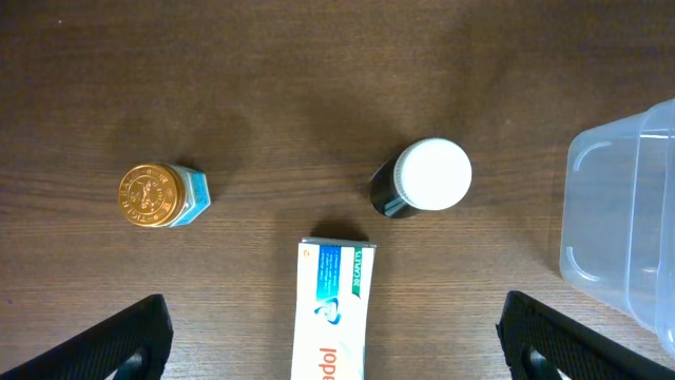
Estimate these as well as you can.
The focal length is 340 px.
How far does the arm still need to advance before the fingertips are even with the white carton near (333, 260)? Around 10.8 cm
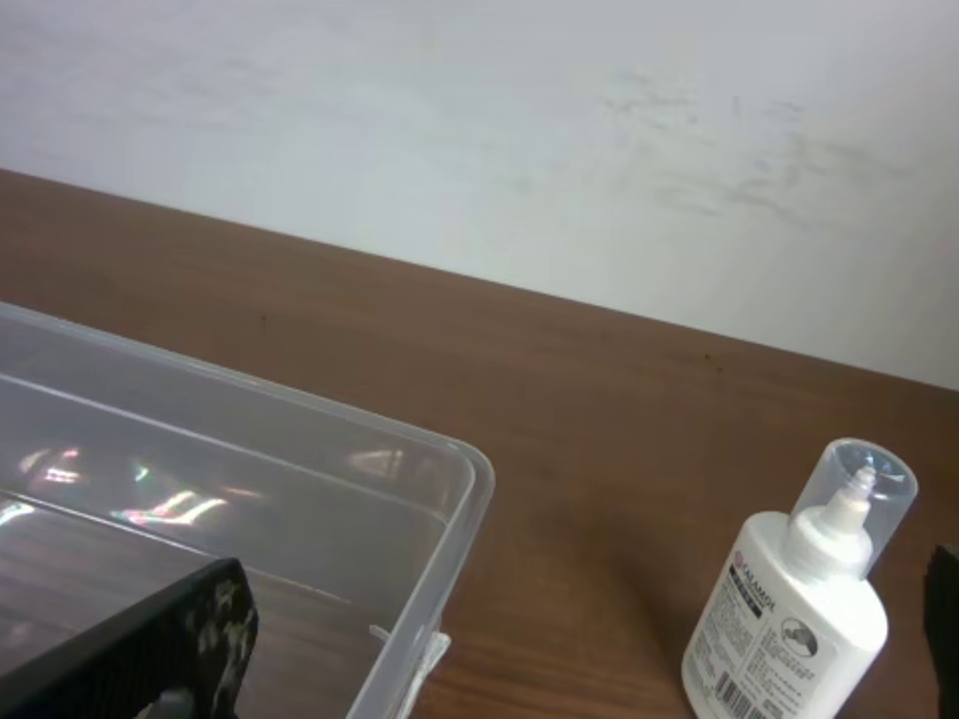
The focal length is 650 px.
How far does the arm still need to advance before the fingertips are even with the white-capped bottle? Around 9.0 cm
